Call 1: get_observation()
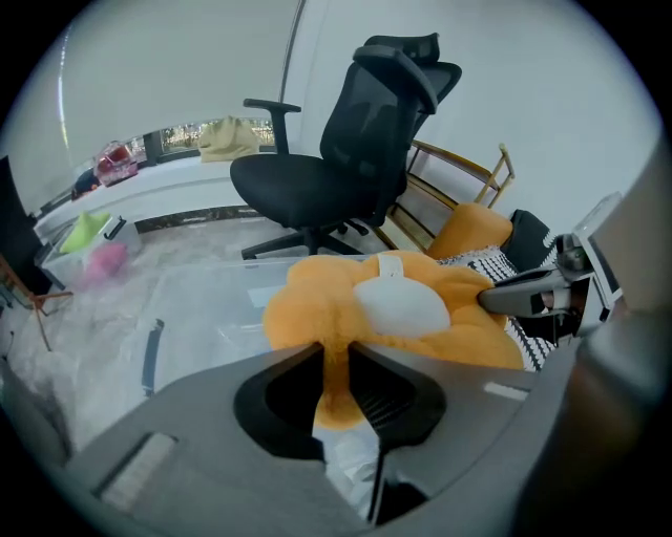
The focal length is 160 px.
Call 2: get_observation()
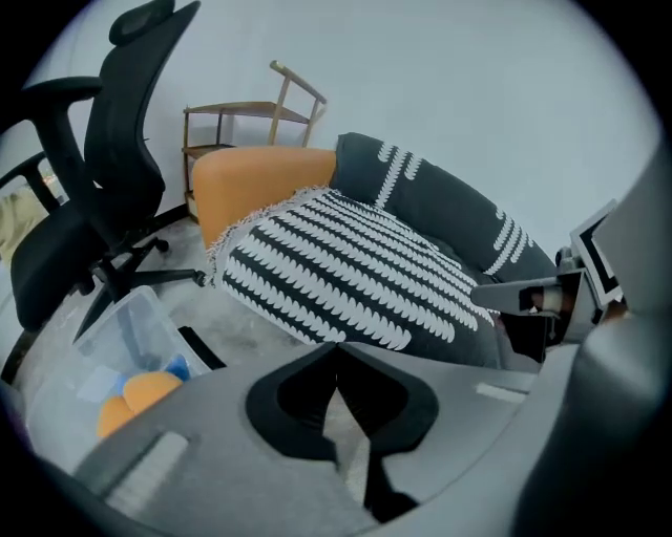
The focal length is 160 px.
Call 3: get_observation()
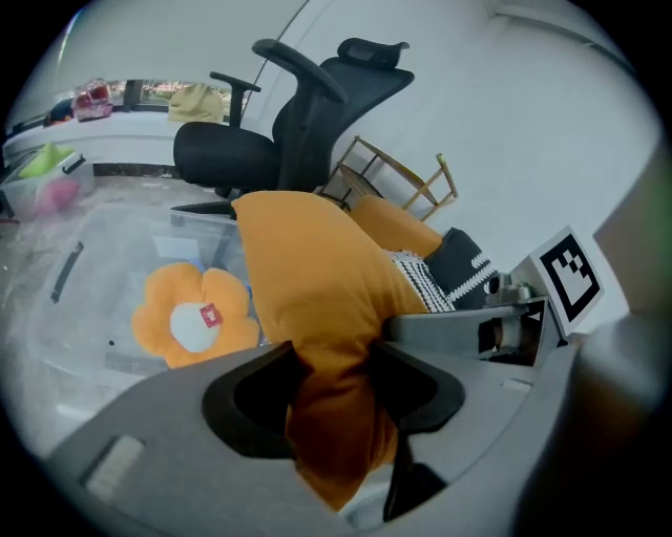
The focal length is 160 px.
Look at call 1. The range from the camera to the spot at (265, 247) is 30 inches.
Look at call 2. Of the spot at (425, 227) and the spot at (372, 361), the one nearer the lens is the spot at (372, 361).
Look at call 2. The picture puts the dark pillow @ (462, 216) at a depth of 19 inches.
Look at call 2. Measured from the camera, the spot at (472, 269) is 21 inches away.
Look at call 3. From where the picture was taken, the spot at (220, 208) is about 24 inches away.
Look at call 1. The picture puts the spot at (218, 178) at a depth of 33 inches.
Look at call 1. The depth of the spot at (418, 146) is 34 inches.
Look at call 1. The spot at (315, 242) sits 30 inches from the camera.
